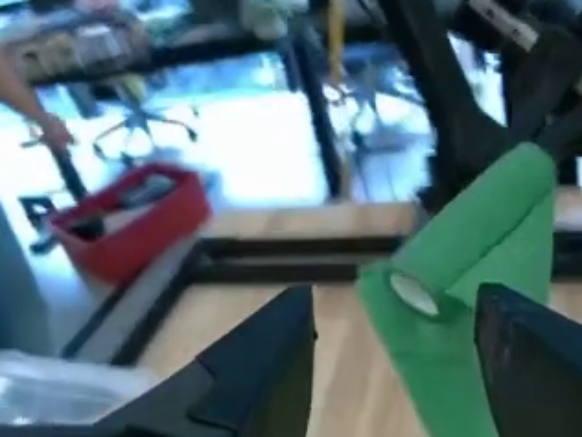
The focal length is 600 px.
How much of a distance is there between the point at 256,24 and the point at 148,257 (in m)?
1.15

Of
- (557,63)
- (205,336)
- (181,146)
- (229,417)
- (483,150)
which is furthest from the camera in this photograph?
(181,146)

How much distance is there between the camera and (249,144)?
342.0cm

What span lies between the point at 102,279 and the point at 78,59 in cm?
89.1

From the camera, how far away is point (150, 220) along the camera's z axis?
8.400ft

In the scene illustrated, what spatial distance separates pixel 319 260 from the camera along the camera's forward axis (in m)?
0.75

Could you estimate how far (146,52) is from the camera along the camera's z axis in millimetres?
2175

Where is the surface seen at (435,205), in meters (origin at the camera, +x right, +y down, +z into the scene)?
(0.151, -0.013, 0.609)

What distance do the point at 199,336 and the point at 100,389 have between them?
0.912ft

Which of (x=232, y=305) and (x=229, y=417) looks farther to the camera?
(x=232, y=305)

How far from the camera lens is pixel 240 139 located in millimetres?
3540

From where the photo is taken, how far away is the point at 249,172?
3115 mm

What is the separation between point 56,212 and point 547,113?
280.3cm

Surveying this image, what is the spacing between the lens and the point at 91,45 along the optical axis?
228.1 cm

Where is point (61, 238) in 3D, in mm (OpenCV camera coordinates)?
(-992, 88, 2669)

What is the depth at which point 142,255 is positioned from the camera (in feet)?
8.47

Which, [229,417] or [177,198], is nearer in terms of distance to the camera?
[229,417]
